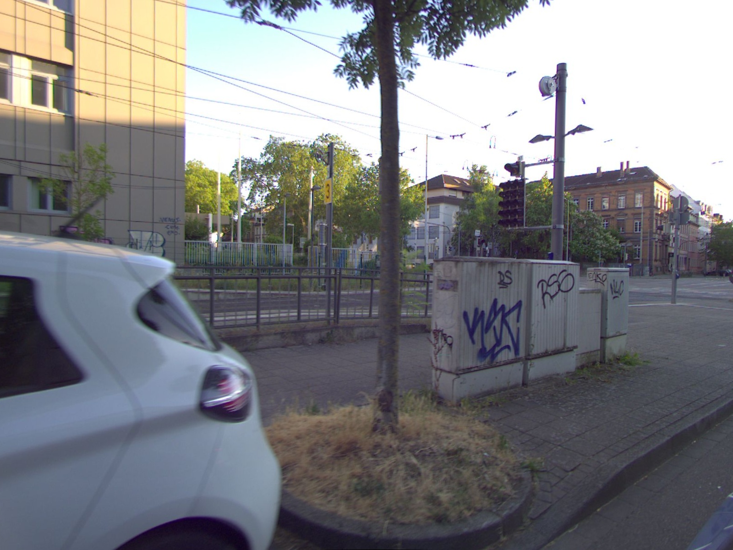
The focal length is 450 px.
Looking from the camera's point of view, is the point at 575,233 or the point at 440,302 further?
the point at 575,233

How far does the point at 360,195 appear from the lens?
206ft

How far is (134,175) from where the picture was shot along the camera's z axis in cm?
2375

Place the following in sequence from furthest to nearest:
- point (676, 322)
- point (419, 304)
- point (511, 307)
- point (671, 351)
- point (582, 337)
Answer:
point (676, 322)
point (671, 351)
point (582, 337)
point (511, 307)
point (419, 304)

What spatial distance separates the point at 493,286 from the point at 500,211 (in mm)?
9413

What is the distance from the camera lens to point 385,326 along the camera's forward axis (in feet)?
27.1

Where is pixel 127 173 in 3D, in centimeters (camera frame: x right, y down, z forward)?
(-1221, -501, 2356)

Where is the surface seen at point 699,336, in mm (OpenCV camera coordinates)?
(6784, 1198, 9099)

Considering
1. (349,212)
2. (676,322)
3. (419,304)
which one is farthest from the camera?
(349,212)

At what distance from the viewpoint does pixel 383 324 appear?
8.24 metres

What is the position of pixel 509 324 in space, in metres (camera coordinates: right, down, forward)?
(1.53, 0.51, 4.83)

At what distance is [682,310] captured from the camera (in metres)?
13.9

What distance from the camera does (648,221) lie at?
242 feet

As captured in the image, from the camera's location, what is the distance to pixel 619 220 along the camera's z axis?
3038 inches

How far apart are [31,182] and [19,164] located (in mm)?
892

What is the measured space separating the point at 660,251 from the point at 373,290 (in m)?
83.4

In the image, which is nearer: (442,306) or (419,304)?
(419,304)

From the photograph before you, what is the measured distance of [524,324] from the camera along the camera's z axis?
16.4ft

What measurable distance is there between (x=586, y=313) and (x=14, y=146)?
24.5m

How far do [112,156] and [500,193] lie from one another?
64.5 ft

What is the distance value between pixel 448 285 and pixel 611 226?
279 feet

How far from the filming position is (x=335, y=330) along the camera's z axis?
760cm

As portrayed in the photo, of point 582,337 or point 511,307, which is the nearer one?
point 511,307
